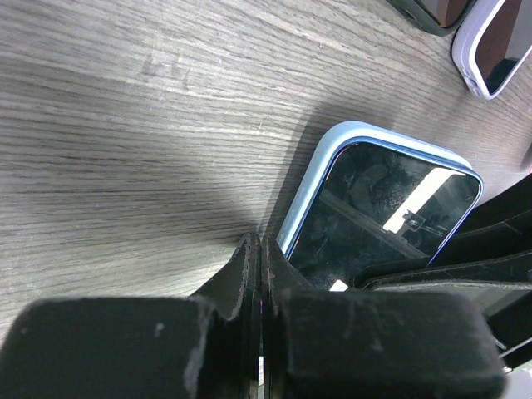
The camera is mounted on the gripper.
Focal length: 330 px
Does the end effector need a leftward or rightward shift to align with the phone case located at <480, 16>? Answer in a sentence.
The side of the gripper that the phone case located at <480, 16> is on is the right.

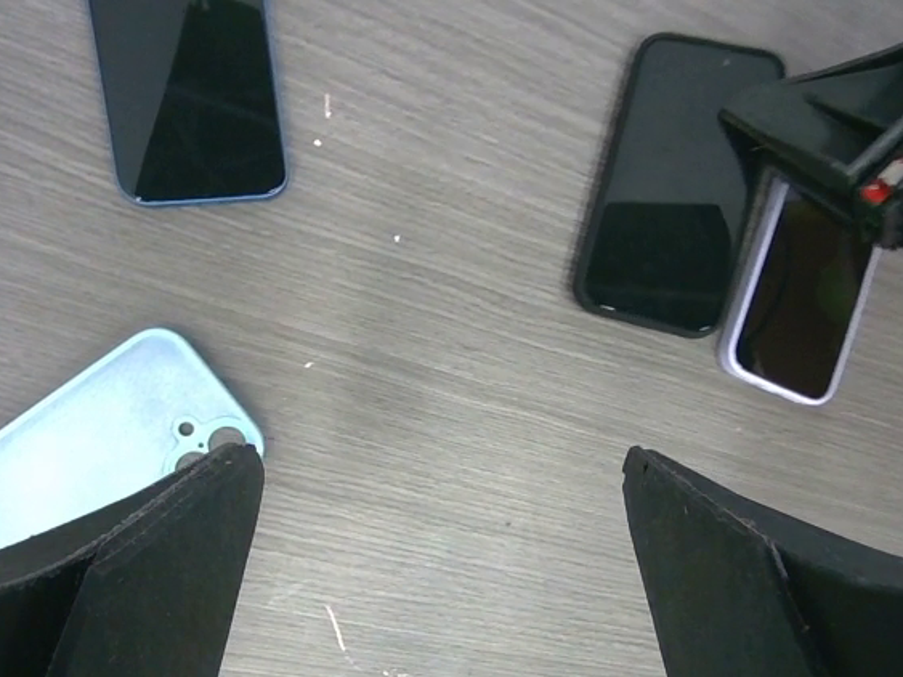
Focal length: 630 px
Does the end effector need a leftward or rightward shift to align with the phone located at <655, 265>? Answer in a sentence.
The side of the gripper that the phone located at <655, 265> is on is the right.

